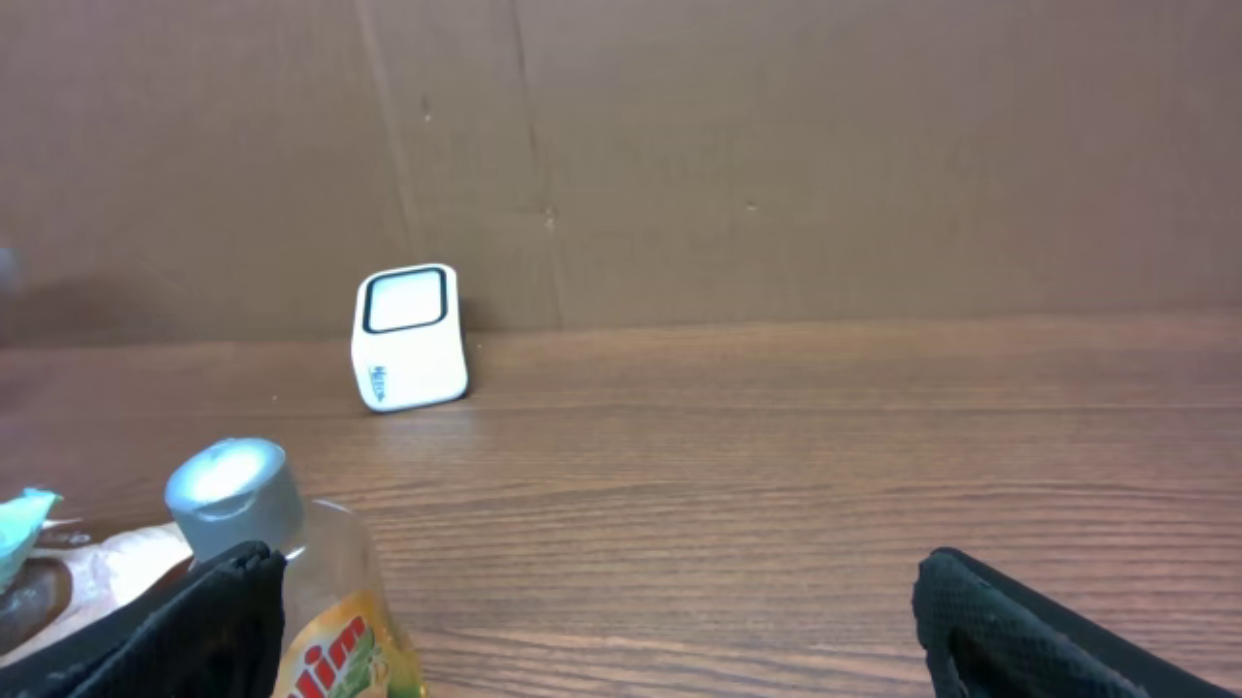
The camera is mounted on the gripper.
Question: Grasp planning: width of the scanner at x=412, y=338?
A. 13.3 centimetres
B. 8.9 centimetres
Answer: B

